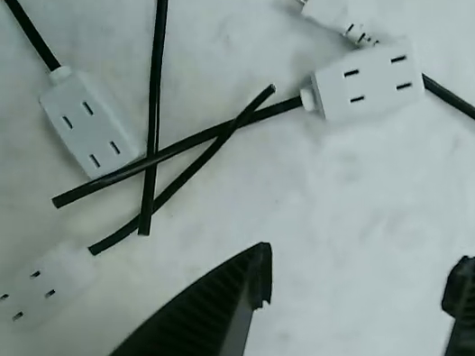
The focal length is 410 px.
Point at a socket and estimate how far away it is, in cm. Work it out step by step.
Location: (369, 78)
Edge pixels: (302, 100), (418, 68)
Span in the image = √((418 − 302)² + (100 − 68)²) = 120 px
Real span ≈ 5.4 cm
Distance from the camera = focal length × real span / span in the image = 410 × 5.4 / 120 = 18.4 cm
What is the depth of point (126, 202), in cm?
22.9
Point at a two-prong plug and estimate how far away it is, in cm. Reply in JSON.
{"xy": [335, 10], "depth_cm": 19.3}
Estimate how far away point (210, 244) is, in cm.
22.9
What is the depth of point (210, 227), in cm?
22.8
